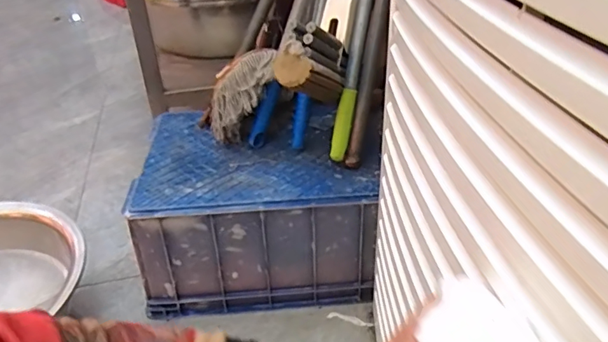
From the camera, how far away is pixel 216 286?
861 mm

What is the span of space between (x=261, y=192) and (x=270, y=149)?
0.157m

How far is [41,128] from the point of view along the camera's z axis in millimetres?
1514

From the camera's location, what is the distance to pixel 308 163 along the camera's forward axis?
0.878 meters

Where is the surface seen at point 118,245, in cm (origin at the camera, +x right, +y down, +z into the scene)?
(-39.0, 15.7, 104.9)

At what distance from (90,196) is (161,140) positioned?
1.190 ft

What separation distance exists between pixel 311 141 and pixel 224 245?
0.264 meters

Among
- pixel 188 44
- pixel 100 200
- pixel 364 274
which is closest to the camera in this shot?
pixel 364 274

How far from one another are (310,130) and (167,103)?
1.428 ft

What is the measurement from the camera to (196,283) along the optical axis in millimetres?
853

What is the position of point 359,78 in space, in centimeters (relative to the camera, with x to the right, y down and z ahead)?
(9.3, -15.4, 83.1)

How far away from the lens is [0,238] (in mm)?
934

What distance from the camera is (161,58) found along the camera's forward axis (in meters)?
1.401

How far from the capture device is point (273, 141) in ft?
3.132

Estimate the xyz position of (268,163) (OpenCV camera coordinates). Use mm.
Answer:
(-64, -14, 892)

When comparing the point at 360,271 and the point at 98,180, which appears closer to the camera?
the point at 360,271

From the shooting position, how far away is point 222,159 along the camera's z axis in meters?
0.905

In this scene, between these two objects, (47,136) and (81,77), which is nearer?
(47,136)

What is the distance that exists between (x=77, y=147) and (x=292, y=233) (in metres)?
0.886

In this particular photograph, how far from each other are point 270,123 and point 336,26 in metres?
0.244

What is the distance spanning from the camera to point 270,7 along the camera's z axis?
989 mm

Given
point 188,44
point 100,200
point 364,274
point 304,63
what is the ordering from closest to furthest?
point 304,63
point 364,274
point 100,200
point 188,44
